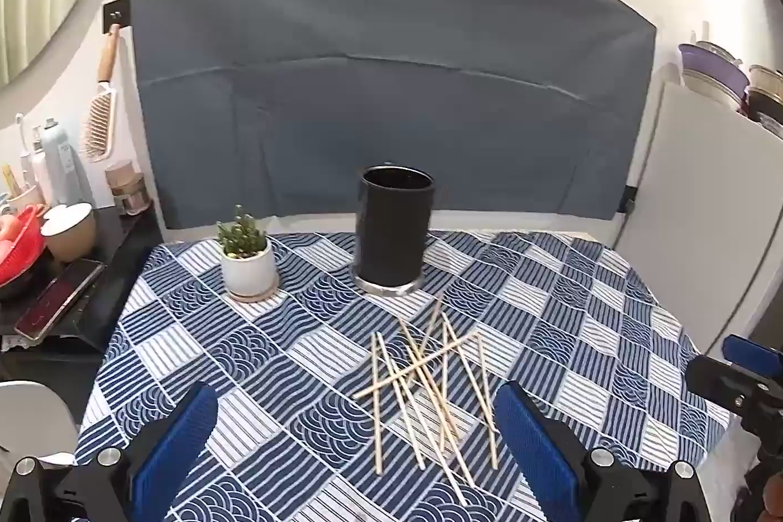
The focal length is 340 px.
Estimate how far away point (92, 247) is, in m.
0.45
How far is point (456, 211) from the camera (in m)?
0.72
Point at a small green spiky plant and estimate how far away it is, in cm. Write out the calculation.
Pixel: (242, 240)
Edge pixels: (222, 248), (255, 223)
Size in the image = sqrt((255 - 222)**2 + (248 - 223)**2) = 41 px
Physical size ~ 5.6 cm
Distance = focal length * physical size / size in the image = 340 * 5.6 / 41 = 46.4 cm
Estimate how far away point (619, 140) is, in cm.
63.5
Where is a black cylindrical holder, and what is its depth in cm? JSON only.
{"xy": [397, 195], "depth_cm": 41.2}
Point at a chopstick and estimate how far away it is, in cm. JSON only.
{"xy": [390, 367], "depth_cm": 39.5}
